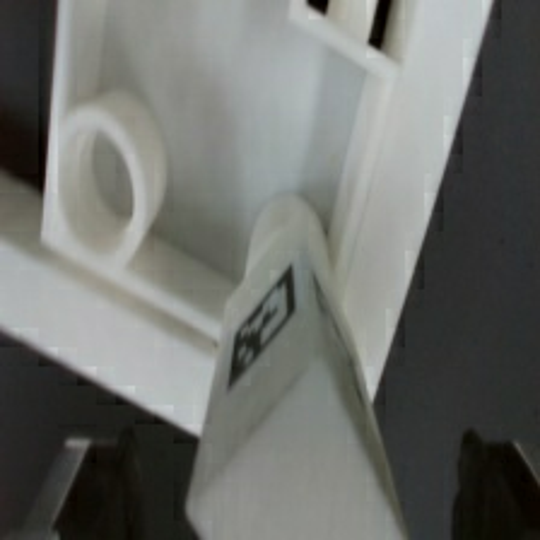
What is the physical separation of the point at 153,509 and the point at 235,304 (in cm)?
10.2

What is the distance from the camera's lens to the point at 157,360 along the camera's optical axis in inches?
5.54

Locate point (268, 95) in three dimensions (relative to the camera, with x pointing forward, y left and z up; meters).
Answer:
(0.145, 0.002, 0.037)

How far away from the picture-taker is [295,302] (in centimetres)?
9.0

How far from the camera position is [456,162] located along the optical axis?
0.151 meters

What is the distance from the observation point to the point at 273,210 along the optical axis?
14.6 centimetres

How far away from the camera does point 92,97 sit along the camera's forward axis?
0.467ft

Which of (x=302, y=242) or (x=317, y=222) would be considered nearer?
(x=302, y=242)

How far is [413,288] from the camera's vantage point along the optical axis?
16.3 centimetres

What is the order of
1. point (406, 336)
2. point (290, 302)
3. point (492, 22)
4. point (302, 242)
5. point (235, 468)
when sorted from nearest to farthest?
point (235, 468) < point (290, 302) < point (302, 242) < point (492, 22) < point (406, 336)

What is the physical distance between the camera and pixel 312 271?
0.101 meters

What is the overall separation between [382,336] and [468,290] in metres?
0.053

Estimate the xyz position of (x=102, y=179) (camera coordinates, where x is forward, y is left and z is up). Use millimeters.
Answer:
(152, 68, 19)

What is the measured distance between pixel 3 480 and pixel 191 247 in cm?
12.2

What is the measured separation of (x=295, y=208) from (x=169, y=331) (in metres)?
0.053

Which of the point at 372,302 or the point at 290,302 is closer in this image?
the point at 290,302

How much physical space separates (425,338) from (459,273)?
0.021 meters

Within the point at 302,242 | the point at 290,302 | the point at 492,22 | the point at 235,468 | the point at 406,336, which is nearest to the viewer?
the point at 235,468

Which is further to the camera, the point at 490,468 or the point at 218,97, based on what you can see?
the point at 218,97

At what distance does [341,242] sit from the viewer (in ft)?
0.429

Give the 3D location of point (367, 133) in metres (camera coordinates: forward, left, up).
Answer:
(0.125, -0.031, 0.024)

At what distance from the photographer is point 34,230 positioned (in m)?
0.142

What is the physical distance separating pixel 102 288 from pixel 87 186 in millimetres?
24
